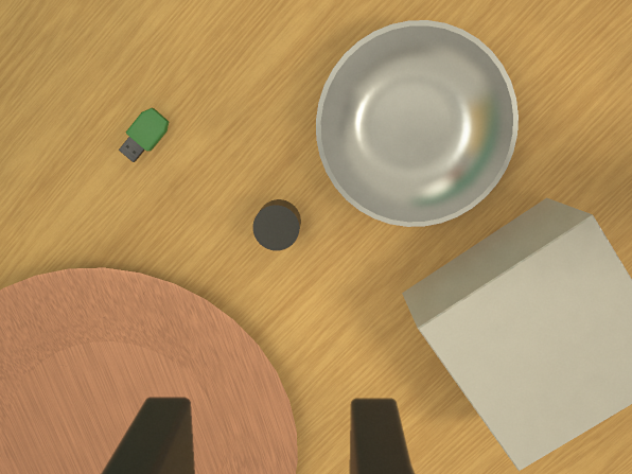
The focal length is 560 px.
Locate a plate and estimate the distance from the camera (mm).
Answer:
(102, 372), 394 mm

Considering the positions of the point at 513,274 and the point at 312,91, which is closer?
the point at 513,274

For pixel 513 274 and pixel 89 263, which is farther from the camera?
pixel 89 263

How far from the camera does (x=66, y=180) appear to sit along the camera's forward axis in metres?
0.370

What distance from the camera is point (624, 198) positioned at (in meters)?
0.367

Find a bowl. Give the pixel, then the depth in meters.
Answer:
(417,123), 0.355 meters

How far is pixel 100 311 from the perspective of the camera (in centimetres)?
37.7

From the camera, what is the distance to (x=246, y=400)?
0.389m

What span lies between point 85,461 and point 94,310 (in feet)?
0.397

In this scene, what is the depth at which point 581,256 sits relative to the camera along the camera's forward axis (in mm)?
308

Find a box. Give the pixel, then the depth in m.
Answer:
[541, 330], 0.318 m

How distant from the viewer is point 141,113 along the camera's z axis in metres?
0.352

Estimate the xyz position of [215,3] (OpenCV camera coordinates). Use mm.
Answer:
(-62, -144, 345)

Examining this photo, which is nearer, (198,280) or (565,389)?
(565,389)

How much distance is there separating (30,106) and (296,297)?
21.2 centimetres

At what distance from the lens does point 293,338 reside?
39.1 cm

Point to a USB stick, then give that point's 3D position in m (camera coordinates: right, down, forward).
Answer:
(144, 134), at (-0.108, -0.065, 0.355)

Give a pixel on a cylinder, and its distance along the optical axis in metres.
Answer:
[277,225], 0.350 metres

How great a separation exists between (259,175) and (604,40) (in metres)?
0.234

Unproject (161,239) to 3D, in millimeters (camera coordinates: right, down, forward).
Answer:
(-104, 1, 377)

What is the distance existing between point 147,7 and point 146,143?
0.271ft

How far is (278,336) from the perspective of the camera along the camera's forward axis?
391 mm
